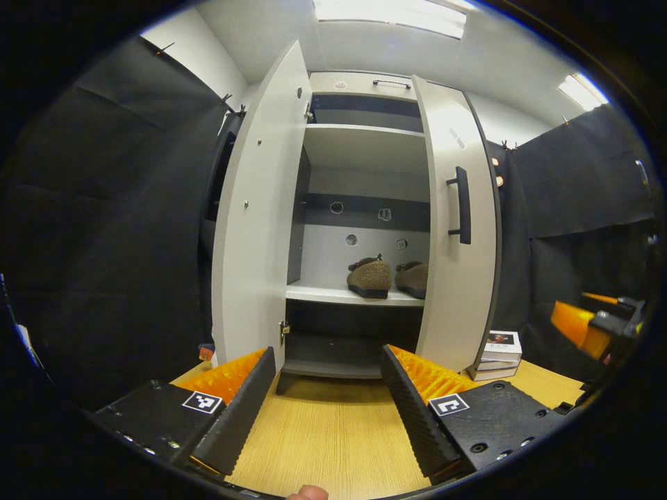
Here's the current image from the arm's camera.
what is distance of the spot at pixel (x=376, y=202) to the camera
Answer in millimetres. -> 738 millimetres.
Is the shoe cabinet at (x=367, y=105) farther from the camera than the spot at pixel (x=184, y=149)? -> No.
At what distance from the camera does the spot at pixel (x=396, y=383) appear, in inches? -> 4.1 inches.
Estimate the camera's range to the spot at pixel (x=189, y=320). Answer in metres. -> 0.728 metres.
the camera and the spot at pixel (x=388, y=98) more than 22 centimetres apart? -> Yes.
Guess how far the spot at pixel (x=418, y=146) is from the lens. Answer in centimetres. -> 51.5 centimetres.
